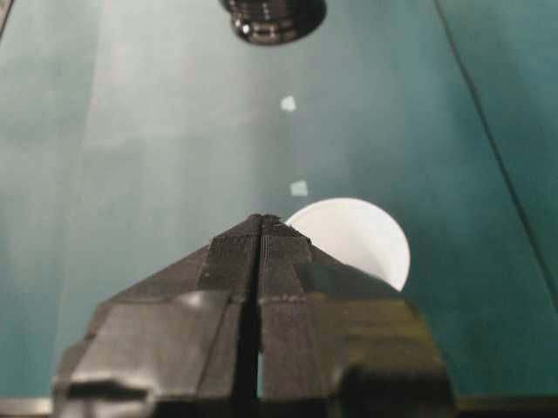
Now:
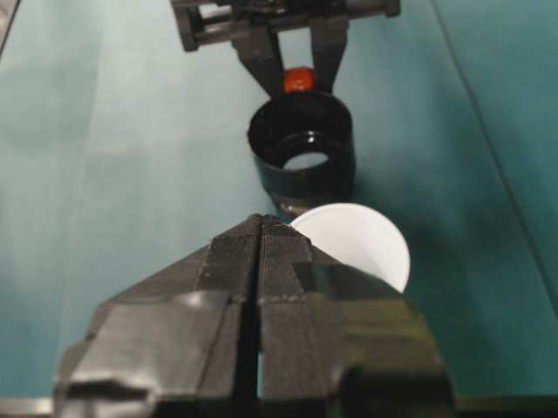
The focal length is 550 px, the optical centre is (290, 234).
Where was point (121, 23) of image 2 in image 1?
[118, 16]
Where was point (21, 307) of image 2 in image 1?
[20, 304]
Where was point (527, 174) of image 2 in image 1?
[527, 168]
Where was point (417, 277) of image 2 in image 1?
[417, 275]
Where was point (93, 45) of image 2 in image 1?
[90, 38]
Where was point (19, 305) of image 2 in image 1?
[18, 302]
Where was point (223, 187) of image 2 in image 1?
[222, 182]
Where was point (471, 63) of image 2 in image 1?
[471, 55]
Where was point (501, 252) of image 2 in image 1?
[502, 247]
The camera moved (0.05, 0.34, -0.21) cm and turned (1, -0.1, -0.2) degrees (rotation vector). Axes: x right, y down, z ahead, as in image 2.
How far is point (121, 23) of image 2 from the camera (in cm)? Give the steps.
Same point in image 1: (118, 16)
Lens distortion: small
With the camera's turn undone = (118, 16) rotated by (-1, 0.1, 0.2) degrees = (121, 27)
Shift in y = 27 - 23 = 4 px, too small to triangulate
Depth by eye ≈ 60.0 cm
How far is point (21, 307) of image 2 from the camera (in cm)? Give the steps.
Same point in image 1: (20, 304)
Lens distortion: small
With the camera's turn undone = (20, 304) rotated by (-1, 0.1, 0.2) degrees = (20, 313)
Shift in y = 313 - 307 = 6 px, too small to triangulate
Depth by eye ≈ 40.6 cm
